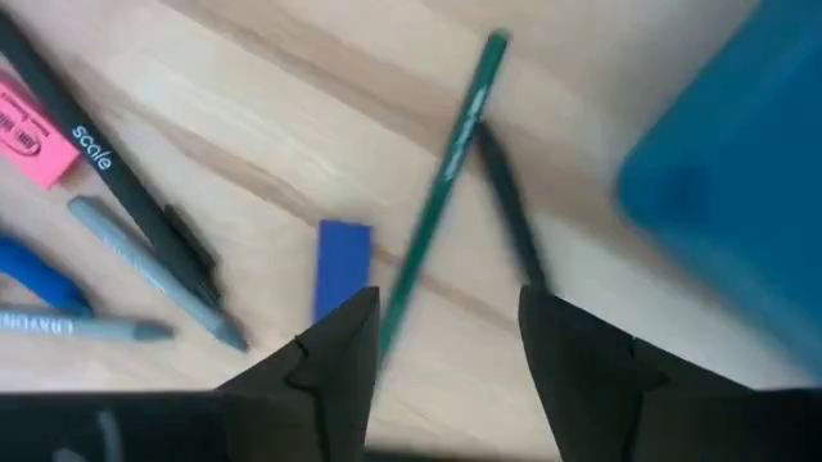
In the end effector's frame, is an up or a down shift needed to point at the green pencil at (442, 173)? up
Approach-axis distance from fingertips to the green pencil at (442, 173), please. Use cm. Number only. 6.1
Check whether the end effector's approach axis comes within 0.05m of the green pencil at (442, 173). yes
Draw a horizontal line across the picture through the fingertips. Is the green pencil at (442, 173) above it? yes
